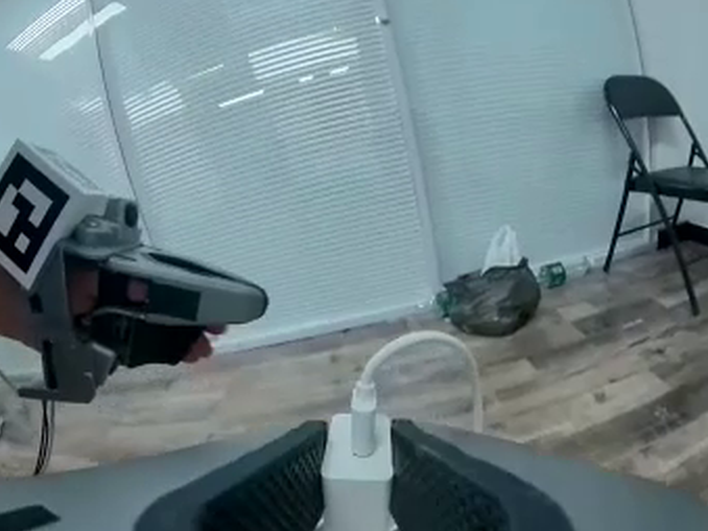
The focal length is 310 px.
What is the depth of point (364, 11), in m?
0.95
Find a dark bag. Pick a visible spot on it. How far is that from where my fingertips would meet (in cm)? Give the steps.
Where the fingertips would meet: at (345, 415), depth ≈ 10.7 cm
Dark bag: at (493, 304), depth ≈ 101.6 cm
Forward = object depth - fingertip depth = 101.6 - 10.7 = 90.9 cm
Right of the fingertips ≈ 44.3 cm
Down from the fingertips ≈ 7.2 cm
Total distance = √(forward² + right² + down²) = √(90.9² + 44.3² + 7.2²) = 101.4 cm
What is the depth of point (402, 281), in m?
1.29
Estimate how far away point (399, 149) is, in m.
1.12
